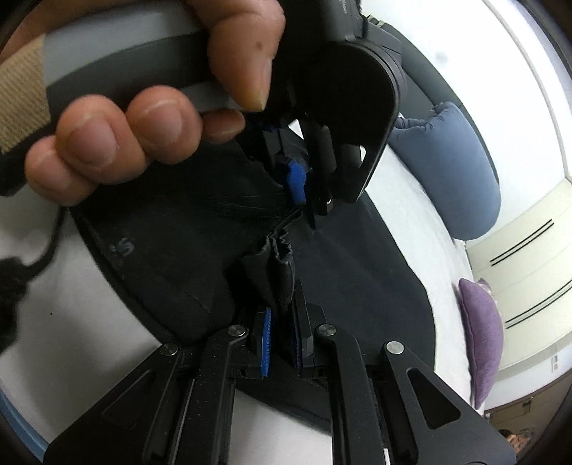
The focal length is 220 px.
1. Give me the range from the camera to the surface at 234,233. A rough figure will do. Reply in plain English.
About 133 mm.
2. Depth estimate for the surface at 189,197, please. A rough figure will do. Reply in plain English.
Estimated at 123 mm.
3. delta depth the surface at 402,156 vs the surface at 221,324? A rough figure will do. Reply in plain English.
Roughly 654 mm.
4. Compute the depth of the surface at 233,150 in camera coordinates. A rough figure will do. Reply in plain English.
158 mm, roughly.
